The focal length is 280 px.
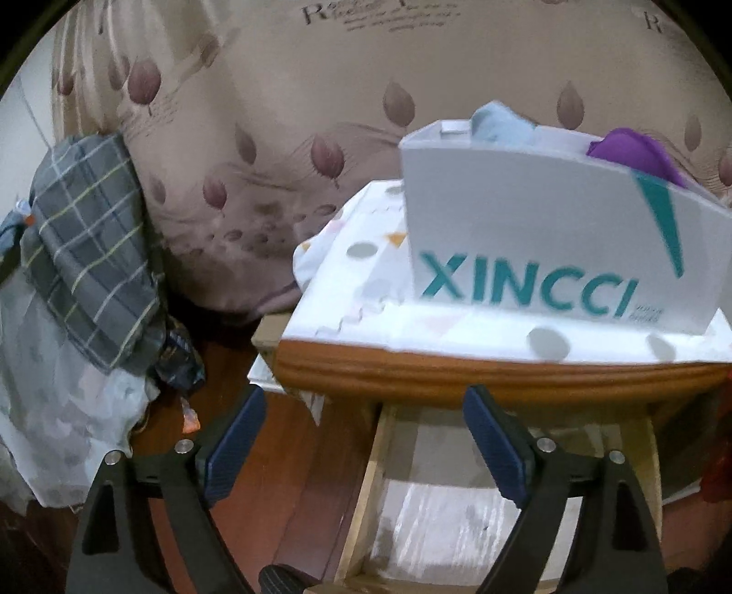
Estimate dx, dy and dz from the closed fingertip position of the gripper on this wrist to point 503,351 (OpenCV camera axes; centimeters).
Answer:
(8.5, -1.0, 2.7)

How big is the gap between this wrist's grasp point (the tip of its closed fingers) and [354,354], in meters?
0.051

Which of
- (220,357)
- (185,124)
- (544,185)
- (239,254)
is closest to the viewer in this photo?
(544,185)

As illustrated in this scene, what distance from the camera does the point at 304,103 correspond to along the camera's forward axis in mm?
379

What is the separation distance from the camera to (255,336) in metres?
0.587

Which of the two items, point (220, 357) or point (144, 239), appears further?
point (220, 357)

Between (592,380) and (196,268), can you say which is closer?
(592,380)

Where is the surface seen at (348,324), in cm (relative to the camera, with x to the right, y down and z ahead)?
(-1.1, 1.0, 20.0)

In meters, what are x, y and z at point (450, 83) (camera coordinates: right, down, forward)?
(0.133, -0.353, 0.316)

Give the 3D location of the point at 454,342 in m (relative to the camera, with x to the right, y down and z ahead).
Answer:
(0.056, 0.020, 0.171)

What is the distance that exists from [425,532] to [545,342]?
0.255 meters

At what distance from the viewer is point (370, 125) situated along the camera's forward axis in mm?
408

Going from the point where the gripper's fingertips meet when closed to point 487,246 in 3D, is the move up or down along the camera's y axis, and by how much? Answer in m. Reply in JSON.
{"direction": "up", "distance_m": 0.074}

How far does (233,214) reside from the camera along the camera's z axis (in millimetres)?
556

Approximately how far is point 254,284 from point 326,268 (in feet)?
1.554

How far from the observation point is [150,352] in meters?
0.613

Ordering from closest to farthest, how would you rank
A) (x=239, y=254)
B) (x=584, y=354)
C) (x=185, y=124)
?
(x=584, y=354) < (x=185, y=124) < (x=239, y=254)

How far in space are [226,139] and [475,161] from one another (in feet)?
1.694

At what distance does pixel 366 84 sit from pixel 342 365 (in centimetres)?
43.7

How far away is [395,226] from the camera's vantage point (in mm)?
307

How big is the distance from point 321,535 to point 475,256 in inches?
23.60

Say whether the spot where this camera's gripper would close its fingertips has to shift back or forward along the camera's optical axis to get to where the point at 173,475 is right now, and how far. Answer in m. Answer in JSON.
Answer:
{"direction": "back", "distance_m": 0.078}

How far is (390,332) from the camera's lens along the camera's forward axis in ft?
0.614

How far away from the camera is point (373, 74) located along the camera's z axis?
333 mm

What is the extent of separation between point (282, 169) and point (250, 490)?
0.704m

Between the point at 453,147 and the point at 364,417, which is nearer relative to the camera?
the point at 453,147

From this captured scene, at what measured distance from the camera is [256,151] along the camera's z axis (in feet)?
1.431
